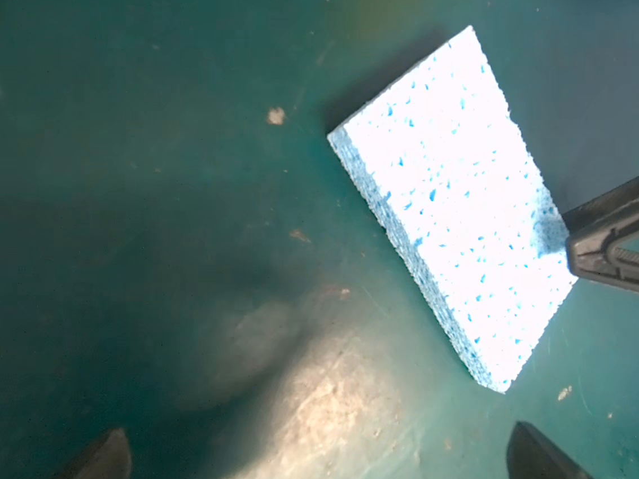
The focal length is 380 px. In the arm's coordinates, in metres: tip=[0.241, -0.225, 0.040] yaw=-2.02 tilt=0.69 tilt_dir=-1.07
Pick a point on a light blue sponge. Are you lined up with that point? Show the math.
Light blue sponge: at (432, 151)
Spot straight below the gripper: (269, 388)
Error right in the picture ≈ 0.057 m
Error up in the picture ≈ 0.075 m
Picture right, in the arm's axes = (cos(yaw), sin(yaw)) = (cos(-2.02), sin(-2.02)) = (-0.434, -0.901)
Picture up, in the arm's axes = (-sin(yaw), cos(yaw)) = (0.901, -0.434)
Move = error right * picture right + error up * picture up = 0.057 * (-0.434, -0.901) + 0.075 * (0.901, -0.434) = (0.043, -0.084) m
Goal = tip + move = (0.241, -0.225) + (0.043, -0.084) = (0.284, -0.309) m
Distance to move = sqrt(0.043^2 + (-0.084)^2) = 0.094 m
Lined up (within 0.02 m)? 0.094 >= 0.02, so no
